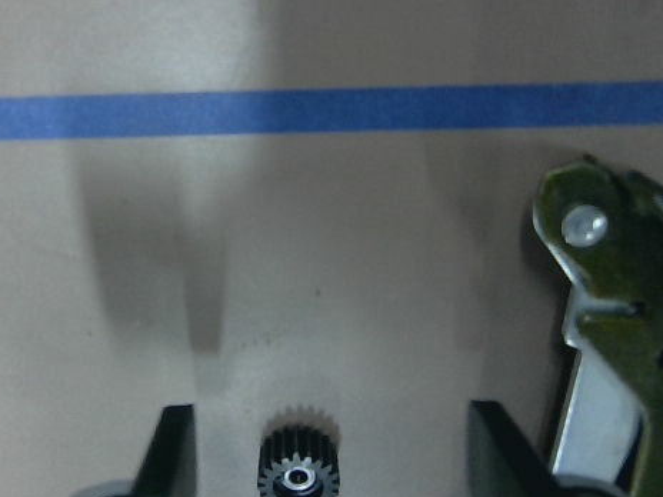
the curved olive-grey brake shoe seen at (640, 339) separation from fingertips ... 7.4 cm
